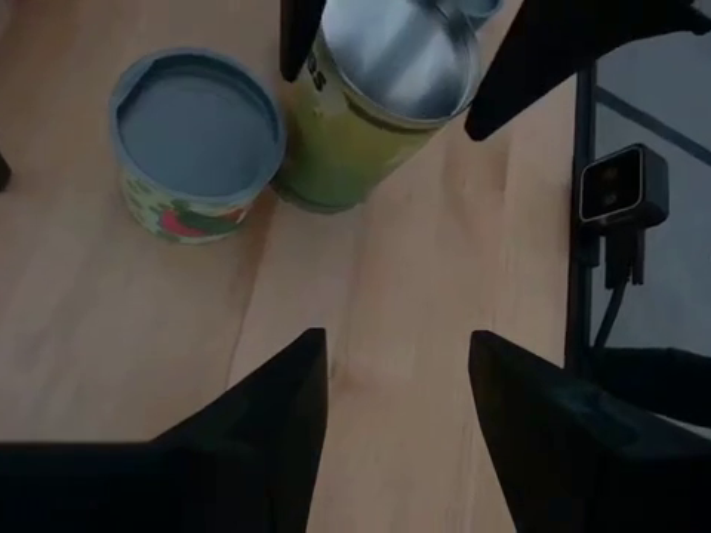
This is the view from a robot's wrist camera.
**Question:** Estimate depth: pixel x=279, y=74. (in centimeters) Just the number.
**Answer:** 26.6

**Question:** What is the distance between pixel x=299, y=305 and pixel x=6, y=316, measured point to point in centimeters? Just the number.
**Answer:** 12.2

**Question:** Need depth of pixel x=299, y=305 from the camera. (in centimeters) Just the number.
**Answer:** 23.9

